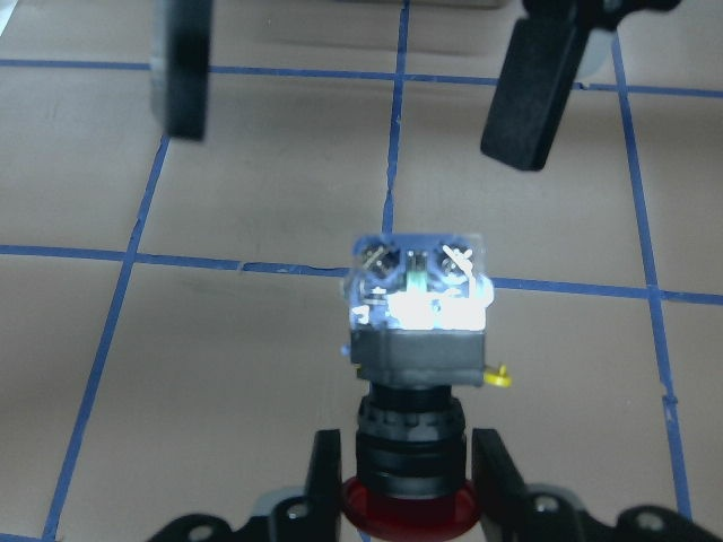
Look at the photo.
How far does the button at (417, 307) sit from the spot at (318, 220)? ~0.385 m
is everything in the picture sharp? no, the closest parts are blurry
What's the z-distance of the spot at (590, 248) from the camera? ~0.486 m
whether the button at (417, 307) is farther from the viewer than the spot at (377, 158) no
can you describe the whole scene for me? a black gripper at the bottom of the view is holding a part with a red round base, a black cylindrical body and a clear and grey block on its end. more dark finger-like pieces reach in from the top. behind it all is a plain light-coloured surface marked with a grid of blue lines.
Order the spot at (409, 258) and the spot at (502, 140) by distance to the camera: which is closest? the spot at (409, 258)
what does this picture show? it shows a gripper holding a red and black part with a clear-topped block over a surface with a blue grid on it.
